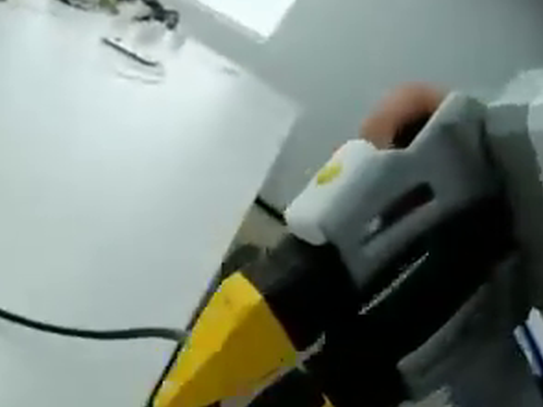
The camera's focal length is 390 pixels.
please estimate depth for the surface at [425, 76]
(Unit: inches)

82.0 inches

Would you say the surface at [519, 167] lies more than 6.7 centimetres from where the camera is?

yes

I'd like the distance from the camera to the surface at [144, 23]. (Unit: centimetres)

122.4 centimetres

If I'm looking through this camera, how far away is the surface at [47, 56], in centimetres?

65.5 centimetres

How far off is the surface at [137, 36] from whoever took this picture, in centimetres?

118.8 centimetres

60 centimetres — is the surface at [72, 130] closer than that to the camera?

yes

